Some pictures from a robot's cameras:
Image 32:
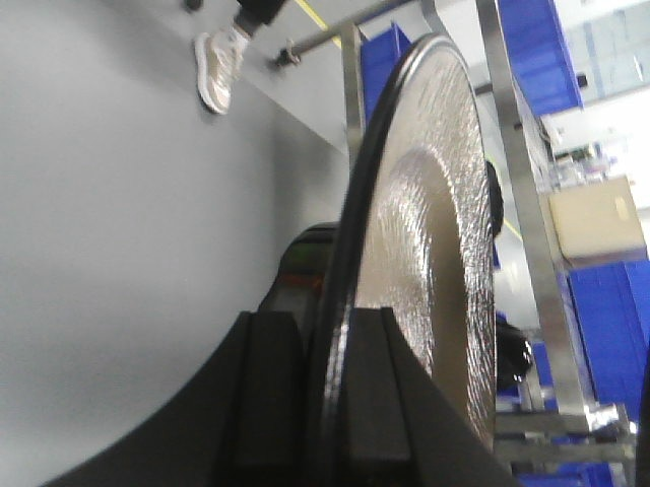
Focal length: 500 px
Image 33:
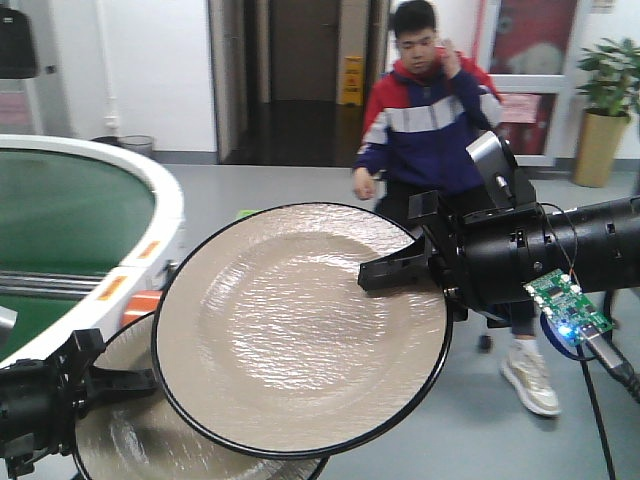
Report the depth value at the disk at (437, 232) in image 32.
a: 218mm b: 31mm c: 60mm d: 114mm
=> a
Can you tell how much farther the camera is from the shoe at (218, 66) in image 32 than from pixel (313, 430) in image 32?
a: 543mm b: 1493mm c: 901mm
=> b
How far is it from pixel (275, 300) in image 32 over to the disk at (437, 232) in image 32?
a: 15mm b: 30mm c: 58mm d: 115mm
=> d
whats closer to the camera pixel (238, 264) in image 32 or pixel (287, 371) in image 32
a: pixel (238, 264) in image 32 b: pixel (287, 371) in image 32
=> b
